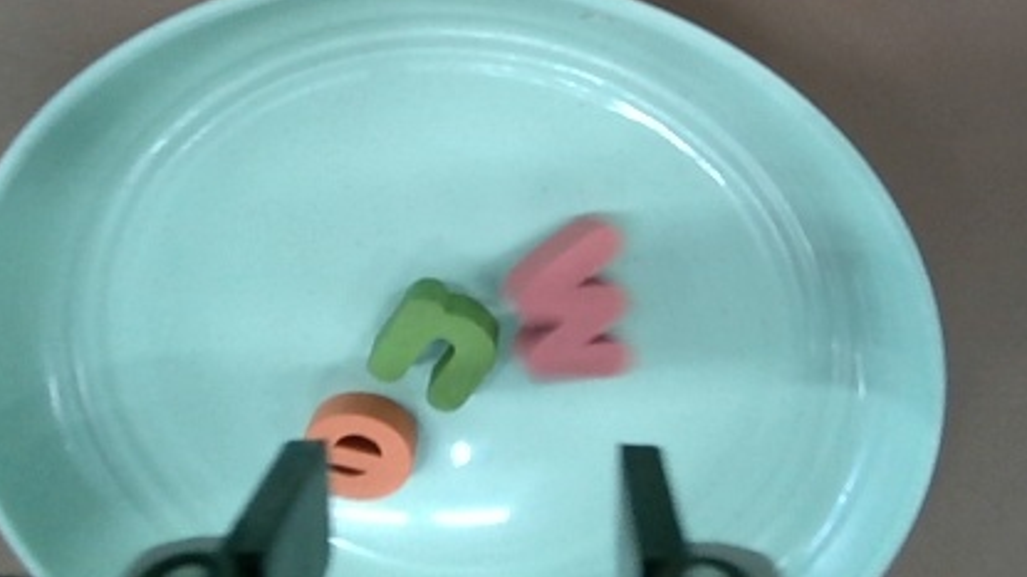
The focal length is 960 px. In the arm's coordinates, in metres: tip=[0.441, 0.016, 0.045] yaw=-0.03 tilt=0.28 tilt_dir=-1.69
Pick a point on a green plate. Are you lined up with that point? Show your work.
Green plate: at (117, 196)
Where the gripper would land: (491, 363)
Error right in the picture ≈ -0.074 m
Error up in the picture ≈ 0.037 m
Picture right, in the arm's axes = (cos(yaw), sin(yaw)) = (cos(-0.03), sin(-0.03)) = (1.000, -0.030)
Picture up, in the arm's axes = (-sin(yaw), cos(yaw)) = (0.030, 1.000)
Move = error right · picture right + error up · picture up = -0.074 · (1.000, -0.030) + 0.037 · (0.030, 1.000) = (-0.073, 0.039) m
Target = tip + move = (0.441, 0.016) + (-0.073, 0.039) = (0.368, 0.055) m
Distance to move = √((-0.073)² + 0.039²) = 0.083 m
Lined up (within 0.02 m)? 0.083 ≥ 0.02, so no
